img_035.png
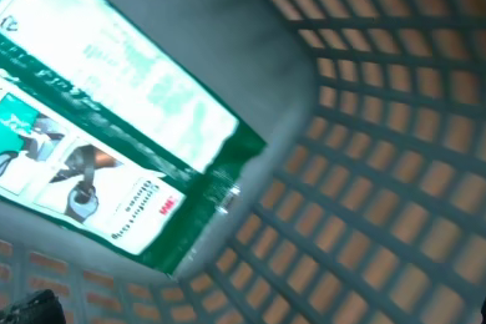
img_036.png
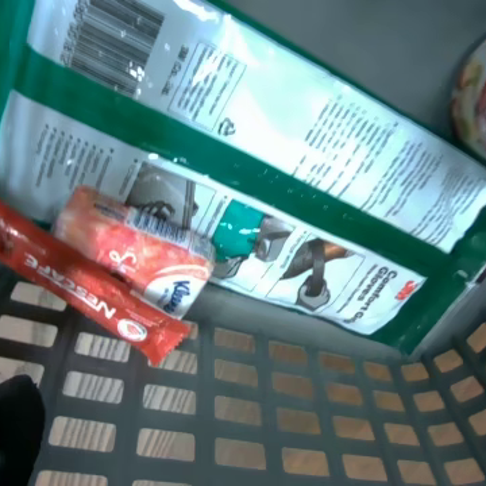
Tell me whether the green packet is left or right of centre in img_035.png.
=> Left.
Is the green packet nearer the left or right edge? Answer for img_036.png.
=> Left.
